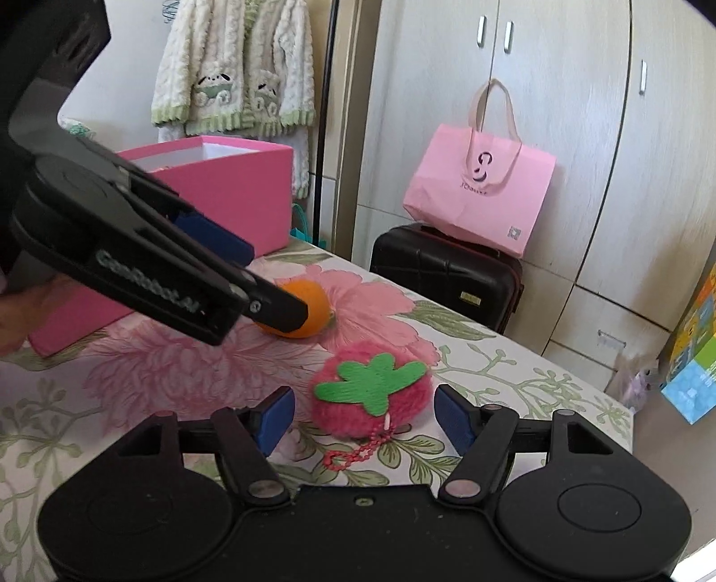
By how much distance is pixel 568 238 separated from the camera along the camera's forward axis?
0.717 meters

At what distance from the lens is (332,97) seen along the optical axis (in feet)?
3.293

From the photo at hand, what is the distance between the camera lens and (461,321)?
279 mm

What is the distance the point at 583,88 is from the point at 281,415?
89.3 cm

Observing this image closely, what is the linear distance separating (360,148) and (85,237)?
1242 millimetres

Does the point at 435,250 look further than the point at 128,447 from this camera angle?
Yes

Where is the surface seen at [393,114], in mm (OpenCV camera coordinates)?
(88, -578, 827)

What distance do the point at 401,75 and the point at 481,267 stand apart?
59.0 centimetres

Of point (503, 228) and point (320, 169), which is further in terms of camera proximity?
point (320, 169)

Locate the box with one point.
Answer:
(237, 188)

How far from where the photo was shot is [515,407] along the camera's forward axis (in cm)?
20.4

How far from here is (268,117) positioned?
0.935 meters

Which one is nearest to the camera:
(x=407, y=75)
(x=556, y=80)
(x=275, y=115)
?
(x=556, y=80)

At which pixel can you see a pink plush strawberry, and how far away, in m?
[372, 394], 0.149 m

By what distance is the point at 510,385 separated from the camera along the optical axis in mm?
223

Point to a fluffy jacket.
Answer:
[233, 67]

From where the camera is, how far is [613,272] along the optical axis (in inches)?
26.59

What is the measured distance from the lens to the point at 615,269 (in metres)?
0.667

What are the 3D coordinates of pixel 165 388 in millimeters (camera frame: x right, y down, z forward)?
(-123, 45, 179)

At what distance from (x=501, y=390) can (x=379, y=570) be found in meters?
0.204
